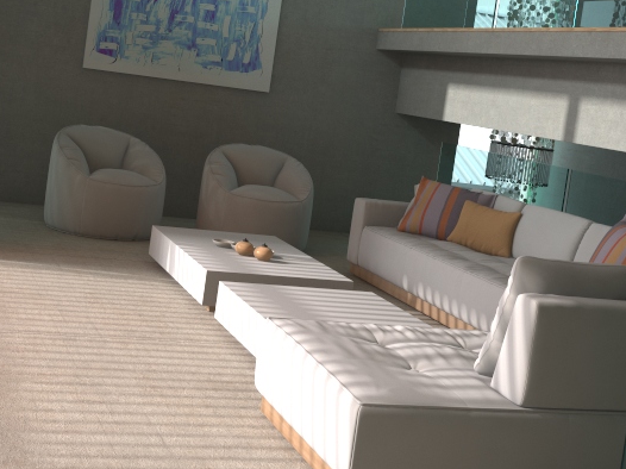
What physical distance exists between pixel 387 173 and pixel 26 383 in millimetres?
6292

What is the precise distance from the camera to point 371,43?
987 centimetres

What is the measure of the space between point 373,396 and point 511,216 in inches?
154

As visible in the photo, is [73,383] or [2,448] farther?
[73,383]

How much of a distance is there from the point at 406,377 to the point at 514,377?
365 millimetres

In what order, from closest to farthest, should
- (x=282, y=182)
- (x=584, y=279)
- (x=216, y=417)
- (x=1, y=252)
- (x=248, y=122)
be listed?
(x=584, y=279) < (x=216, y=417) < (x=1, y=252) < (x=282, y=182) < (x=248, y=122)

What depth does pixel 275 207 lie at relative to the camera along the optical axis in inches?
320

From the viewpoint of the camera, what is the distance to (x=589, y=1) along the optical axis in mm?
7210

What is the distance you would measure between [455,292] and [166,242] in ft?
6.14

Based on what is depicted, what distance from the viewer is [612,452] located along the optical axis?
3.80 m

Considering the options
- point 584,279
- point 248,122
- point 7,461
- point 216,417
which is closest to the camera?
point 7,461

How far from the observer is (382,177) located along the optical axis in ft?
33.3

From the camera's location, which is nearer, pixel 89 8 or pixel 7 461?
pixel 7 461

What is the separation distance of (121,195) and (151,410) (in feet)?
12.4

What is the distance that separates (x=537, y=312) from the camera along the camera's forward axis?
11.8 feet

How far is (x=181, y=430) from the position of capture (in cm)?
404

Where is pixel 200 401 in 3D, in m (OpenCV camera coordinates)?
(-0.47, 0.68, 4.41)

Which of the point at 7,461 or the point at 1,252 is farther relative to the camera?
the point at 1,252

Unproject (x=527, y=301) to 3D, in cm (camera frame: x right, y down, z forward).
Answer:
(72, 22, 365)

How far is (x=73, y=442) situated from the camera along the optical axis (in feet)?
12.3

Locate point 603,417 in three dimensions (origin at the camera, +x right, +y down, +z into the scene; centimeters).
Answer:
(100, 62, 378)

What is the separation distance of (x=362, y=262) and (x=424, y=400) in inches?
161

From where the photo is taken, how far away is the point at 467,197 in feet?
24.6
